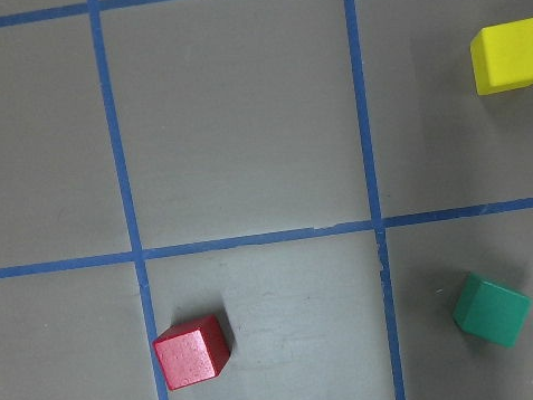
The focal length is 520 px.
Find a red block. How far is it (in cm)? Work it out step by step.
Location: (193, 351)
Endpoints: (160, 362), (224, 342)
Apparent span = √((224 - 160)² + (362 - 342)²) = 67 px
True span ≈ 6.2 cm
Depth = focal length × true span / apparent span = 520 × 6.2 / 67 = 48.1 cm
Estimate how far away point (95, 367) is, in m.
0.530
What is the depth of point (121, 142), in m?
0.501
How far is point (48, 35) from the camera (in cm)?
48.9
